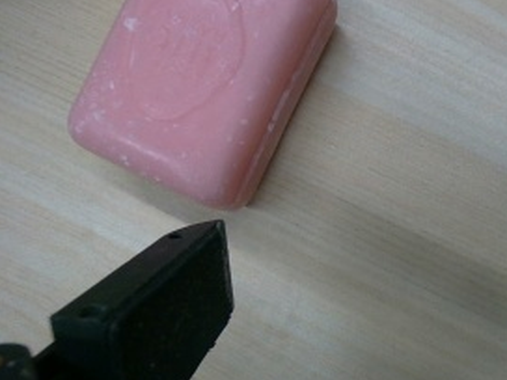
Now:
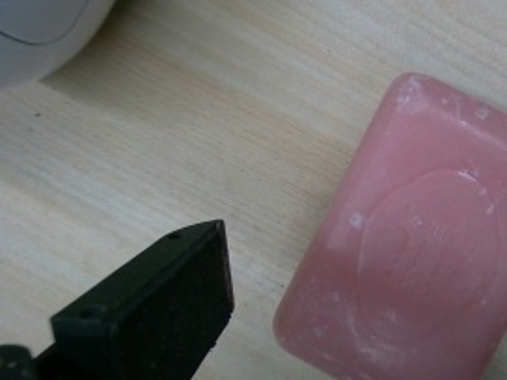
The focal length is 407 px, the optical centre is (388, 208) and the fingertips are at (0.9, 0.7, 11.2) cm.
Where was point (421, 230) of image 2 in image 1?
[180, 26]
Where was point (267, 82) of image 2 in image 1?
out of view
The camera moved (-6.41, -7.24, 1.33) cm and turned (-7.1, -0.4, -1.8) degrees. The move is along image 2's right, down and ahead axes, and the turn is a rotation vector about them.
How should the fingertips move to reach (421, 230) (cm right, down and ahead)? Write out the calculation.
Same point in image 1: (180, 26)
Lens distortion: small
Without the rotation = (180, 26) rotated by (7.1, 0.4, 1.8) degrees = (177, -45)
Disparity in y = -45 − 230 = -275 px
Pixels from centre = -45 − 208 = -253 px
Depth = (focal length × move down − pixels from centre × move ahead) / disparity = (407 × (-7.24) − (-253) × 1.33) / (-275) = (-2946.68 − (-336.49)) / (-275) = -2610.19 / (-275) = 9.5 cm
Right of the camera = (x − centre x) × depth / focal length = (421 − 388) × 9.5 / 407 = 0.8 cm
Down from the camera = (y − centre y) × depth / focal length = (230 − 208) × 9.5 / 407 = 0.5 cm
Offset = (right, down, depth) − fingertips = (0.8, 0.5, 9.5) − (0.9, 0.7, 11.2) = (-0.1, -0.2, -1.7) cm
Between the fingers? yes
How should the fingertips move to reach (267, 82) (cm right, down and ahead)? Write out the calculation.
Same point in image 1: out of view, so can't triangulate
Depth by eye ≈ 12.2 cm
Right of the camera = (x − centre x) × depth / focal length = (267 − 388) × 12.2 / 407 = -3.6 cm
Down from the camera = (y − centre y) × depth / focal length = (82 − 208) × 12.2 / 407 = -3.8 cm
Offset = (right, down, depth) − fingertips = (-3.6, -3.8, 12.2) − (0.9, 0.7, 11.2) = (-4.5, -4.5, 1.0) cm
Between the fingers? no
